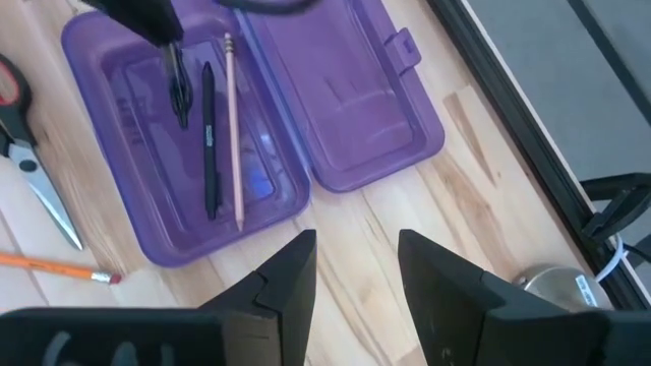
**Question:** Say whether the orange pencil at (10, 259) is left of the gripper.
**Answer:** yes

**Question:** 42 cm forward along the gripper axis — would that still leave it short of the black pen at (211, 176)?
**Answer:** no

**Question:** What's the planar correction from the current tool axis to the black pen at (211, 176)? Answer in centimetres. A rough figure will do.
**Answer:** To center the black pen at (211, 176) on the tool axis, the gripper moves 11 cm left and 4 cm down.

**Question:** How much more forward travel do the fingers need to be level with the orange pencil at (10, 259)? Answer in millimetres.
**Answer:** About 124 mm along the axis.

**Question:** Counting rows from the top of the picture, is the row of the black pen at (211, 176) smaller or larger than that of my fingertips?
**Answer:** The row number is smaller for the black pen at (211, 176).

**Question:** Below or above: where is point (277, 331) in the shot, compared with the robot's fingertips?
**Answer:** In the shot, point (277, 331) is below the robot's fingertips.

